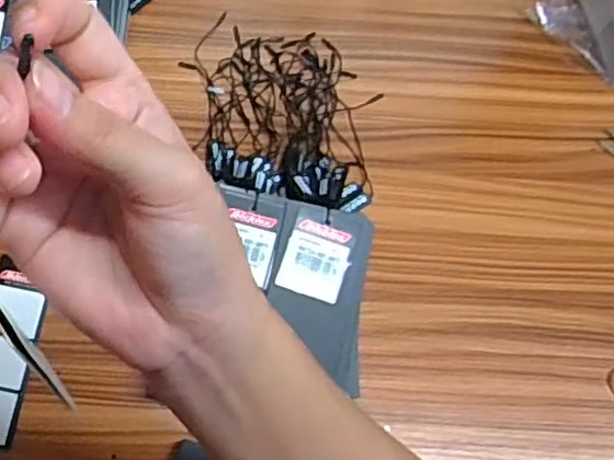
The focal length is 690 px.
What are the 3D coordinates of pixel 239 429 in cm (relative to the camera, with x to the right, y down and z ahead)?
(-2.6, 7.2, 24.8)

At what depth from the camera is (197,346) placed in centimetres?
22.4

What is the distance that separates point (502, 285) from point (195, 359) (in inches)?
12.59

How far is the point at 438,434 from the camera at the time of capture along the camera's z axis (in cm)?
44.4

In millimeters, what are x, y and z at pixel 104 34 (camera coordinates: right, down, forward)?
(-62, -60, 204)

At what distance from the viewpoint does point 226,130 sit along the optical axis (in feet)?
1.644

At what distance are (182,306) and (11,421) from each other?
0.230m

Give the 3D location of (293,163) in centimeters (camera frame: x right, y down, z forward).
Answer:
(-1.4, -4.6, 49.7)

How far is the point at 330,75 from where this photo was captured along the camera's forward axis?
0.546 metres

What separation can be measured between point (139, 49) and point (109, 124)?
0.364 metres

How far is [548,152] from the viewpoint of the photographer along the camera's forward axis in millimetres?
564

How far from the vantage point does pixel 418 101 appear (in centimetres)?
55.8

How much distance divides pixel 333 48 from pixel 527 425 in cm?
29.9

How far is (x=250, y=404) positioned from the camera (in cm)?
24.4

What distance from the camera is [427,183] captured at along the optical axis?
20.52 inches

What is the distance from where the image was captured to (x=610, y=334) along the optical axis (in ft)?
1.651
